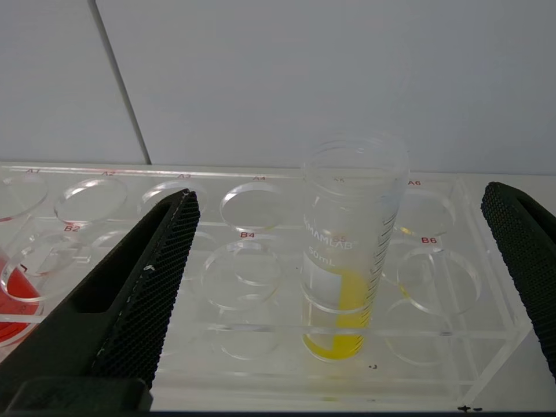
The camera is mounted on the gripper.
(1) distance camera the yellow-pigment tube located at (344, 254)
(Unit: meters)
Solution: About 0.112 m.
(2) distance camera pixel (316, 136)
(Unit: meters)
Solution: About 0.283 m.
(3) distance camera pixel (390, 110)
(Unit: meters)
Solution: About 0.262 m.
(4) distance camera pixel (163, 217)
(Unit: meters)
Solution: About 0.107 m.
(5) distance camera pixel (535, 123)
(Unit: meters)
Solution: About 0.257 m.
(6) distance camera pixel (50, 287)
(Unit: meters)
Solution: About 0.185 m.
